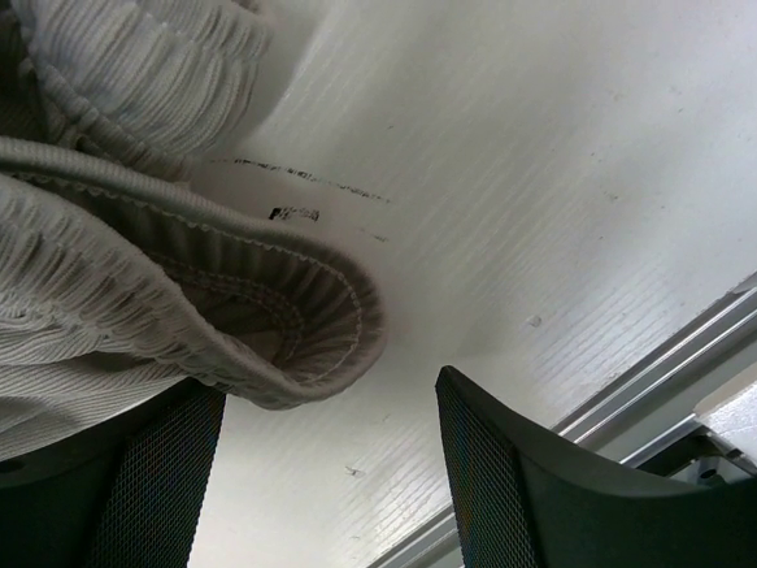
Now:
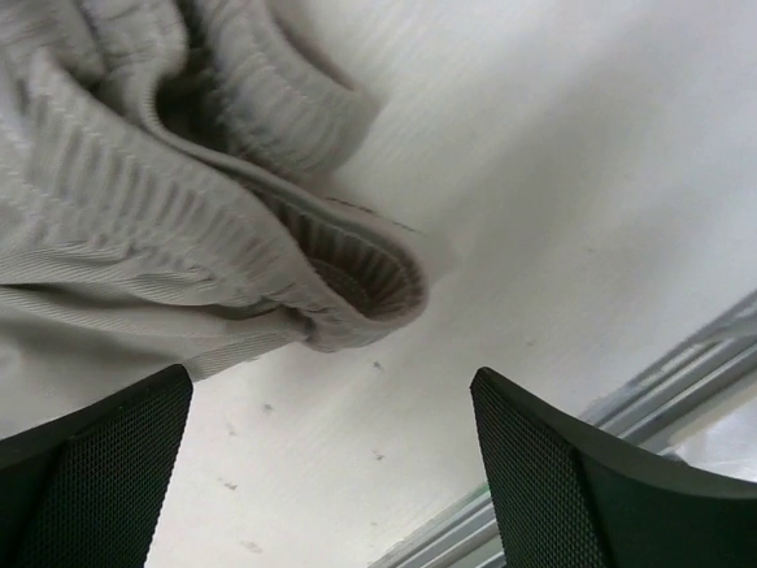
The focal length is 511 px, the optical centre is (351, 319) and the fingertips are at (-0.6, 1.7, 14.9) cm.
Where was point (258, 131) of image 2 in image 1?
[90, 90]
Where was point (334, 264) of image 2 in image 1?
[251, 279]
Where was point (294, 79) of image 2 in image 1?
out of view
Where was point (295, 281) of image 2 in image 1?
[185, 342]
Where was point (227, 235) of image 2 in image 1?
[61, 274]
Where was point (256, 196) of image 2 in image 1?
[100, 216]
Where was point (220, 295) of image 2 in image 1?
[81, 346]
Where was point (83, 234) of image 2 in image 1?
out of view
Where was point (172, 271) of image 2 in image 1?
out of view
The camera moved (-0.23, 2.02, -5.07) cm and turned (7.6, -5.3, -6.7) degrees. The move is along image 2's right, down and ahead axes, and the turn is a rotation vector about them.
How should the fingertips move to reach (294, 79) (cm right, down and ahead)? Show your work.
Same point in image 1: out of view, so can't triangulate
Estimated depth: about 13.0 cm
Right of the camera = (x - centre x) * depth / focal length = (294 - 351) * 13.0 / 511 = -1.5 cm
Down from the camera = (y - centre y) * depth / focal length = (79 - 319) * 13.0 / 511 = -6.1 cm
Offset = (right, down, depth) - fingertips = (-1.5, -6.1, 13.0) - (-0.6, 1.7, 14.9) = (-0.9, -7.8, -1.9) cm
Would the fingertips close on that exact spot? no
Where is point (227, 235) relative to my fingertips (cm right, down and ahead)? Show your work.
Same point in image 1: (61, 274)
Lens distortion: small
With the camera's turn undone = (61, 274) rotated by (-7.6, 5.3, 6.7) degrees = (125, 313)
Shift in x = 125 - 227 = -102 px
Pixels from centre = 125 - 351 = -226 px
Depth = (focal length * move right - pixels from centre * move ahead) / shift = (511 * (-0.23) - (-226) * (-5.07)) / (-102) = (-117.53 - 1145.82) / (-102) = -1263.35 / (-102) = 12.4 cm
Right of the camera = (x - centre x) * depth / focal length = (227 - 351) * 12.4 / 511 = -3.0 cm
Down from the camera = (y - centre y) * depth / focal length = (235 - 319) * 12.4 / 511 = -2.0 cm
Offset = (right, down, depth) - fingertips = (-3.0, -2.0, 12.4) - (-0.6, 1.7, 14.9) = (-2.4, -3.7, -2.5) cm
Would the fingertips close on that exact spot? no
